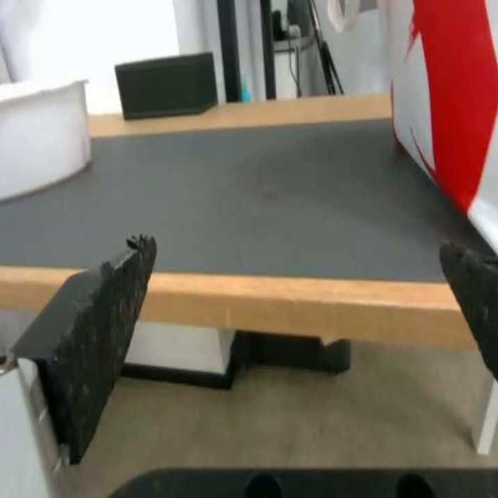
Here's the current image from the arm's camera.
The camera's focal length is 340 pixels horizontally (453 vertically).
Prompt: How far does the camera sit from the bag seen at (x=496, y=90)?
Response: 19.2 cm

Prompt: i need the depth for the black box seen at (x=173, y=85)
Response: 75.8 cm

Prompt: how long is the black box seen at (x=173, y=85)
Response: 22.5 cm

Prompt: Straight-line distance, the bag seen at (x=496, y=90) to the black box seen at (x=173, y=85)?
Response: 69.7 cm

